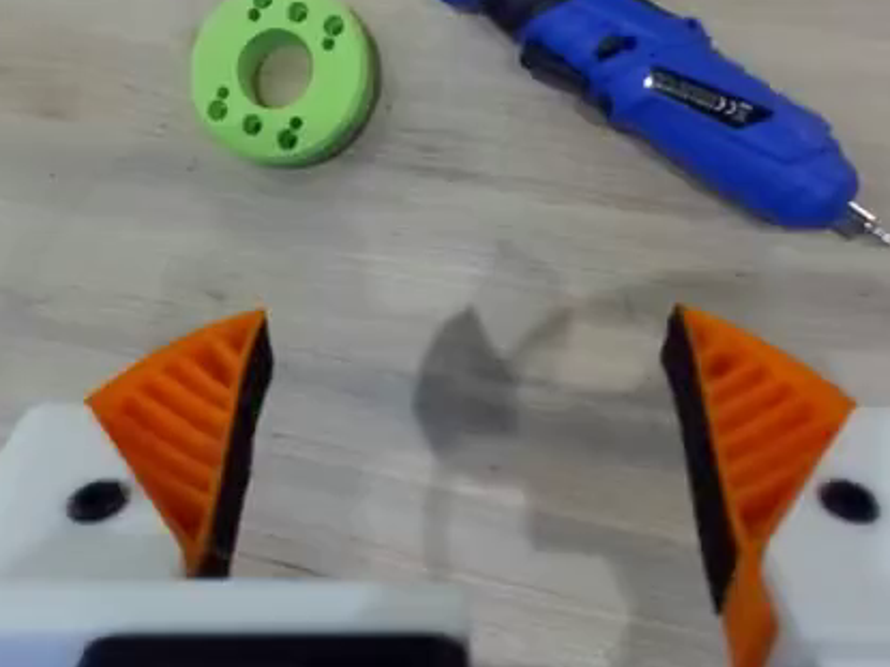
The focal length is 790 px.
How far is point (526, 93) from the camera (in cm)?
37.3
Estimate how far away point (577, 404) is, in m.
0.366
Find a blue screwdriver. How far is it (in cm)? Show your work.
Position in the image: (627, 54)
Opposite edges: (642, 137), (707, 36)
Apparent size = sqrt((707 - 642)^2 + (137 - 36)^2) = 120 px
Actual size: about 4.9 cm
Distance = focal length * actual size / apparent size = 790 * 4.9 / 120 = 32.3 cm
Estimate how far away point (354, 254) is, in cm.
38.5
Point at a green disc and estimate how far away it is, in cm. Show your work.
Position in the image: (284, 11)
Opposite edges: (191, 71), (374, 71)
Apparent size = 374 - 191 = 183 px
Actual size: about 9.0 cm
Distance = focal length * actual size / apparent size = 790 * 9.0 / 183 = 38.9 cm
